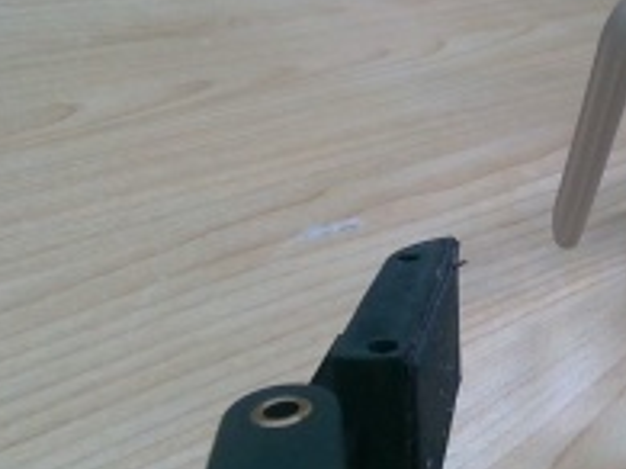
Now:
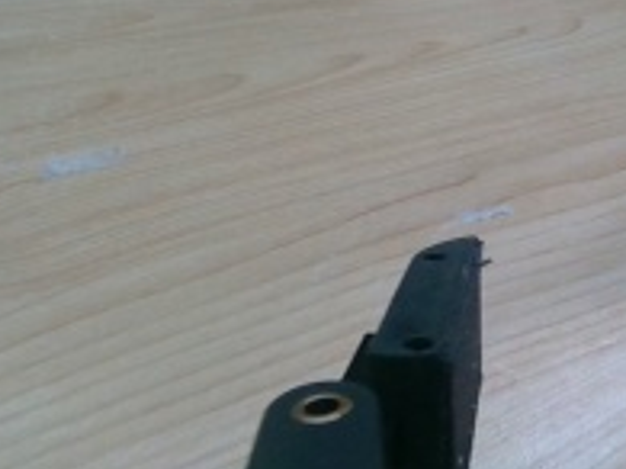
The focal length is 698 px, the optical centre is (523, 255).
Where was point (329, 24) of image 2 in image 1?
[177, 52]
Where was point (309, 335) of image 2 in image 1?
[130, 360]
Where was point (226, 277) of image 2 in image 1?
[39, 308]
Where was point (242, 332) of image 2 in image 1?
[52, 363]
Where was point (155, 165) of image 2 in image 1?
out of view
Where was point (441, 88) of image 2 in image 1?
[294, 109]
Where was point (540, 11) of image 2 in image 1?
[403, 34]
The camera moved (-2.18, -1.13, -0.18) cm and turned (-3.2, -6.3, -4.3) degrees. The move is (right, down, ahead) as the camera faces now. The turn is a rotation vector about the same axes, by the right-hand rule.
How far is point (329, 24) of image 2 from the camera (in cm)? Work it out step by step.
Same point in image 1: (177, 52)
Lens distortion: small
Without the rotation = (177, 52) rotated by (3.2, 6.3, 4.3) degrees = (279, -3)
Disparity in x = 279 - 329 = -50 px
Pixels from centre = 279 - 523 = -244 px
Depth = (focal length * move right - pixels from centre * move ahead) / disparity = (698 * (-2.18) - (-244) * (-0.18)) / (-50) = (-1521.64 - 43.92) / (-50) = -1565.56 / (-50) = 31.3 cm
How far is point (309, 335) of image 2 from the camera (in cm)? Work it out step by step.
Same point in image 1: (130, 360)
Lens distortion: small
Without the rotation = (130, 360) rotated by (3.2, 6.3, 4.3) degrees = (222, 291)
Disparity in x = 222 - 309 = -87 px
Pixels from centre = 222 - 523 = -301 px
Depth = (focal length * move right - pixels from centre * move ahead) / disparity = (698 * (-2.18) - (-301) * (-0.18)) / (-87) = (-1521.64 - 54.18) / (-87) = -1575.82 / (-87) = 18.1 cm
